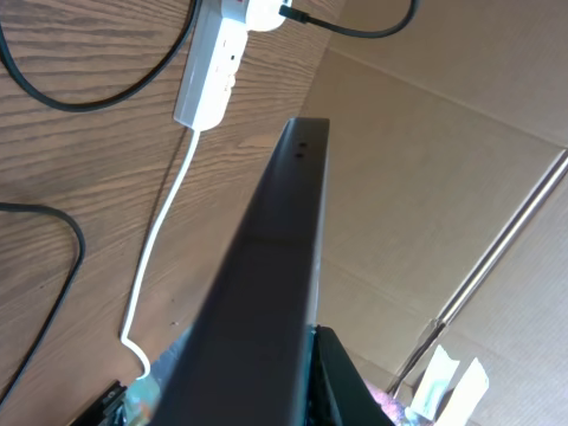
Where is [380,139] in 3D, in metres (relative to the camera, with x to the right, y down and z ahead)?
(0.177, -0.137, 0.726)

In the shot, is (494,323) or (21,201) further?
(494,323)

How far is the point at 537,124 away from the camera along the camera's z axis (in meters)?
0.642

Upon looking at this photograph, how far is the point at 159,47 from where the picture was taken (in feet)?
0.959

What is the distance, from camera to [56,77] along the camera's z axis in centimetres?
22.0

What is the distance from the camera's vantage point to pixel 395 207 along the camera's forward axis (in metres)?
0.751

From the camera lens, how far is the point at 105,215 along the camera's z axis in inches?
13.03

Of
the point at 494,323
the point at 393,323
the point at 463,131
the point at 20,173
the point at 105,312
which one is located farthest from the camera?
the point at 393,323

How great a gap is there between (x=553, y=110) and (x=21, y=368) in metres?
0.781

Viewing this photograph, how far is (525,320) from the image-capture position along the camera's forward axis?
73.6 cm

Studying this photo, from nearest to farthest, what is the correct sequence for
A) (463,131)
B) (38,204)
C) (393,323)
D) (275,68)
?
1. (38,204)
2. (275,68)
3. (463,131)
4. (393,323)

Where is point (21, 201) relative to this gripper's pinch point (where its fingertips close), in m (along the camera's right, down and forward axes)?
(-0.164, -0.041, 0.144)

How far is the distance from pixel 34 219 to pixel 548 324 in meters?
0.828

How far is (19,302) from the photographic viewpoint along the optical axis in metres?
0.280

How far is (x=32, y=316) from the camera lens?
30.3 cm

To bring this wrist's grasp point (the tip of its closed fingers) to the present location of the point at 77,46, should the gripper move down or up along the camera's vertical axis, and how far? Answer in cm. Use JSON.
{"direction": "up", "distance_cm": 13.5}

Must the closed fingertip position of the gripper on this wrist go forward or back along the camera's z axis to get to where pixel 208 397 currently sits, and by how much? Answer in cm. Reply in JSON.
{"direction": "back", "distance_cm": 4.0}

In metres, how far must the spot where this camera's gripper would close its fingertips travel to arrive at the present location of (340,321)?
0.803

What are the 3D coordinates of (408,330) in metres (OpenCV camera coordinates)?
(0.257, 0.244, 0.815)

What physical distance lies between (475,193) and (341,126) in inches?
10.45

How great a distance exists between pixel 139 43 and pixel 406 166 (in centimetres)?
56.1

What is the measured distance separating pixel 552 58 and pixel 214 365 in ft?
2.423

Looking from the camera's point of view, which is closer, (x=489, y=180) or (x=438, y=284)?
(x=489, y=180)

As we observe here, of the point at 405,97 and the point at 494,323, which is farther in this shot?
the point at 494,323

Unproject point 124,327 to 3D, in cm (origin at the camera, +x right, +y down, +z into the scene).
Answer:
(-20.4, 14.6, 47.6)

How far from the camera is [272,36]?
47.7 centimetres

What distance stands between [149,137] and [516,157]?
603 millimetres
